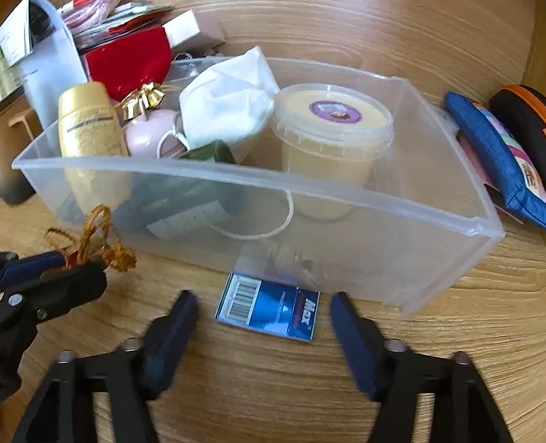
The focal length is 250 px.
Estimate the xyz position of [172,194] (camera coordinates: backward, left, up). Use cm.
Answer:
(-8.4, 3.6, 1.0)

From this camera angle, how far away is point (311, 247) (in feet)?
0.30

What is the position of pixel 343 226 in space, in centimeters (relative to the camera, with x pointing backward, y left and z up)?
(-7.8, -2.3, -0.1)

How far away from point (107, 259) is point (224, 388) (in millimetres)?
77

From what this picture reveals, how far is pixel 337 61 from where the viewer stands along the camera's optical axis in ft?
0.83

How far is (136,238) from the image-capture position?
0.411 ft

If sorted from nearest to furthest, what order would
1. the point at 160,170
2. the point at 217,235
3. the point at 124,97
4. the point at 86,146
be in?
the point at 160,170 → the point at 217,235 → the point at 86,146 → the point at 124,97

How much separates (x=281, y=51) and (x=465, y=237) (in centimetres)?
29.3

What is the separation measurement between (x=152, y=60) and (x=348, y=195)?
0.677ft

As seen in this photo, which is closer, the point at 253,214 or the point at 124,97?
the point at 253,214

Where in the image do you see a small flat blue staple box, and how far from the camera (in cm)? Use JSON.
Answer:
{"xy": [269, 309], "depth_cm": 11.3}

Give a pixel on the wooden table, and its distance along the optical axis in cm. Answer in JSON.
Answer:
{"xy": [305, 409], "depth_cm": 8.7}

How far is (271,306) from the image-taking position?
11.4 cm

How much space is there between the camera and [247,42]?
24.9cm

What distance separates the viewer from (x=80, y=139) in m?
0.12

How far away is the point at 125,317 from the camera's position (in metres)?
0.11

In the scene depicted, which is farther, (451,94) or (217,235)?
(451,94)

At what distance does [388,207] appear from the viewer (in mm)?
66

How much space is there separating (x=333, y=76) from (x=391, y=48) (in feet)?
0.48
